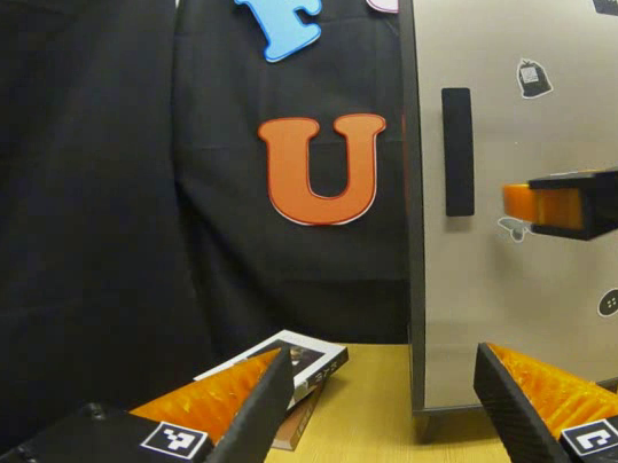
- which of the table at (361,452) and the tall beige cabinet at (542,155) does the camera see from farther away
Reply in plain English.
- I think the table.
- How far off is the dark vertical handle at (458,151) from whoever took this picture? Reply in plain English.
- 35.0 cm from the camera.
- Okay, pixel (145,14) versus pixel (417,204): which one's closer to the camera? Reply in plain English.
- Pixel (417,204).
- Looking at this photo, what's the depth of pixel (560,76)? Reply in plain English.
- 30.2 cm, roughly.
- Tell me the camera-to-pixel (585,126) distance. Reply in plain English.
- Estimated at 30.9 cm.
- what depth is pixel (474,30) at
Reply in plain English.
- Pixel (474,30) sits about 31.4 cm away.
